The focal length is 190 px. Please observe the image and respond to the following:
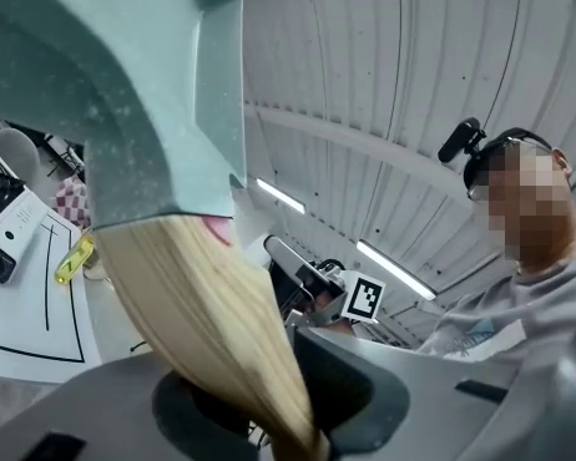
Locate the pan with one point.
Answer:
(109, 57)

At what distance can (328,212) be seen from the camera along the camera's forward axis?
3341mm

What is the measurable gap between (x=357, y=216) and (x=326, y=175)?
0.783 metres

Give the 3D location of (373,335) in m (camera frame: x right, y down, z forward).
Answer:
(2.626, 3.158, 5.003)

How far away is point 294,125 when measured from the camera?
220.0cm

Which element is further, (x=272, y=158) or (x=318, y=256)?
(x=318, y=256)

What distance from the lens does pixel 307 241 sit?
5.026 m

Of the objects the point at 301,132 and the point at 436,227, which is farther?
the point at 301,132

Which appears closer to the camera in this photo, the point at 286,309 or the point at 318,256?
the point at 286,309

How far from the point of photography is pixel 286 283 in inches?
10.73

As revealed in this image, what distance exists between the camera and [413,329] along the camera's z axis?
377.5 centimetres

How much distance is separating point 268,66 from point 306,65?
1.984ft

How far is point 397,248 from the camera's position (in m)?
2.566

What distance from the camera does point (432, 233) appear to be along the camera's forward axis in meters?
1.925

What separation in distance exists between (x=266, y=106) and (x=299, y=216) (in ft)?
7.948

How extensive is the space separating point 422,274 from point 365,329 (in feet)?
11.282

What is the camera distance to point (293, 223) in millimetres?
4878

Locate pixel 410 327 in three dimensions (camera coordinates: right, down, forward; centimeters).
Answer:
(298.4, 228.2, 380.5)
